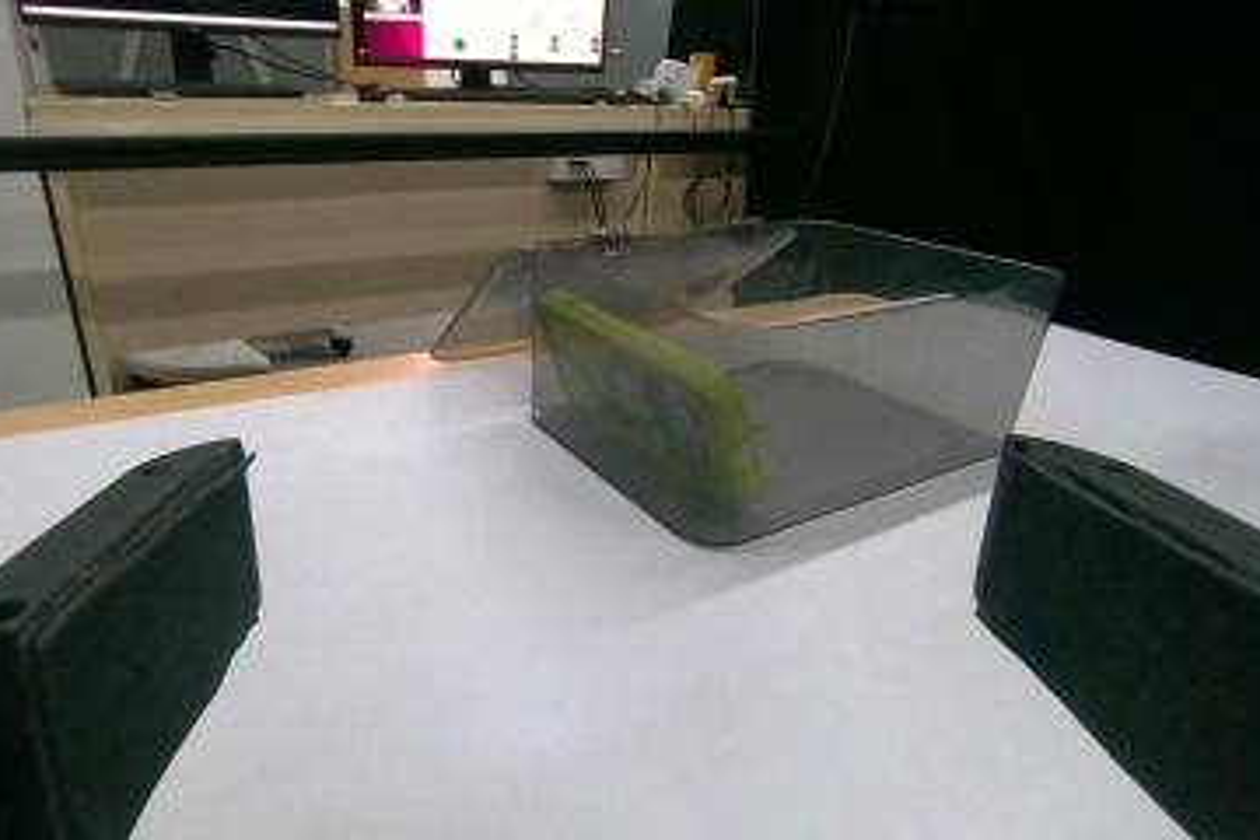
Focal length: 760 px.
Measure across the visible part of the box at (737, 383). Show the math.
Physical size ≈ 25.5 cm
Edge pixels: (533, 383), (1027, 383)
Size in pixels = 1027 - 533 = 494 px
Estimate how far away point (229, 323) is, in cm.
144.9
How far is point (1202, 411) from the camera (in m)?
0.473
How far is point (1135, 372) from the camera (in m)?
0.534
